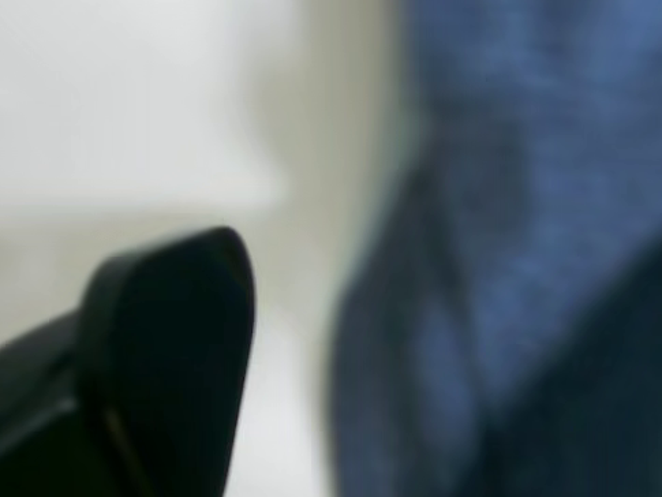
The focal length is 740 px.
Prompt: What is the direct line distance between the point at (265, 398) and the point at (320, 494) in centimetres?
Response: 2.6 cm

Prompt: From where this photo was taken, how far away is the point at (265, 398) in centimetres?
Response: 17.9 cm from the camera.

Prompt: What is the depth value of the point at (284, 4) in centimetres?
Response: It's roughly 17.8 cm from the lens.

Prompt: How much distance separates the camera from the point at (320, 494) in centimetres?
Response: It's roughly 17.7 cm from the lens.

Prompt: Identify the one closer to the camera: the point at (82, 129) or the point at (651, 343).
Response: The point at (651, 343), it seems.

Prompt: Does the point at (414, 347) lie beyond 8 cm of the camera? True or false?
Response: True.

